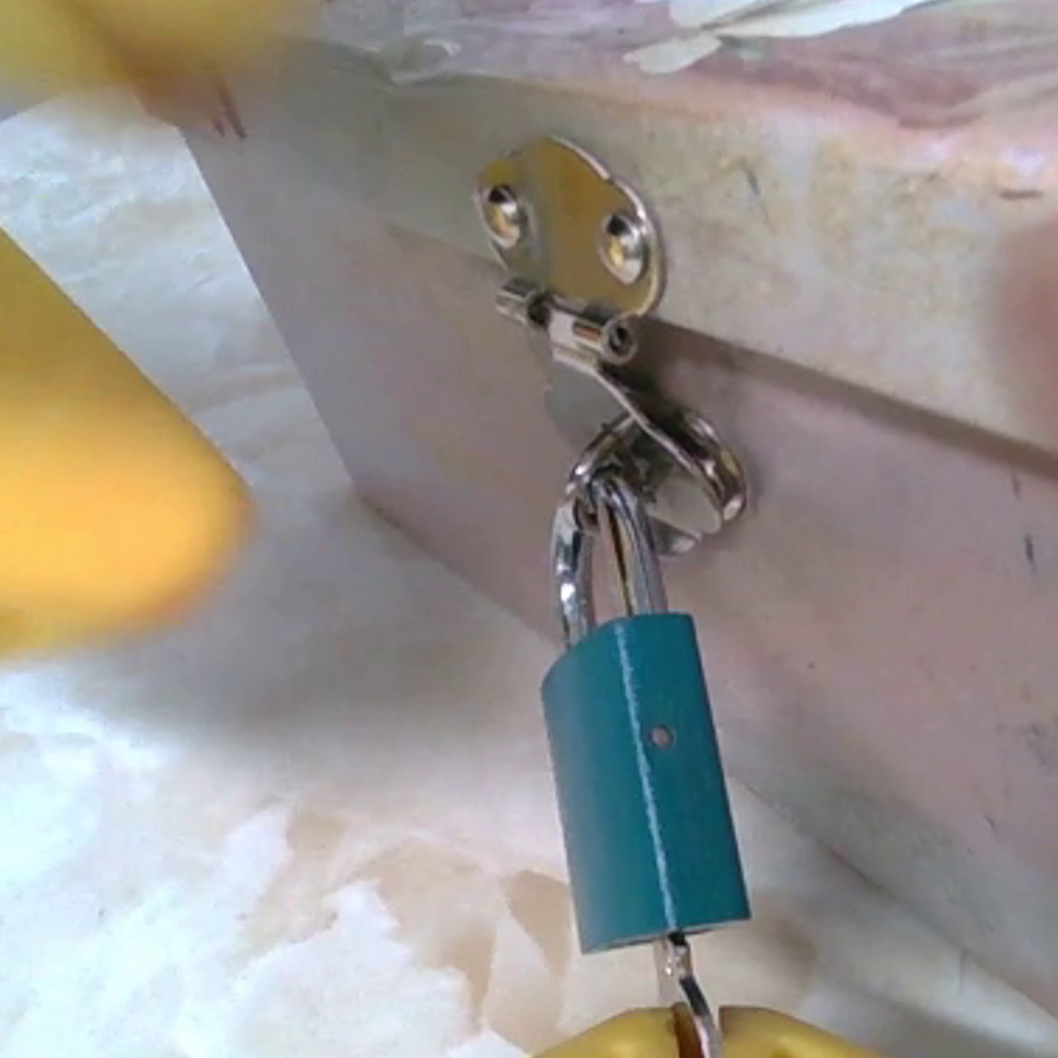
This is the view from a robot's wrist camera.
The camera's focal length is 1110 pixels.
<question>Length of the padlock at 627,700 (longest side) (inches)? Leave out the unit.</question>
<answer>1.5</answer>
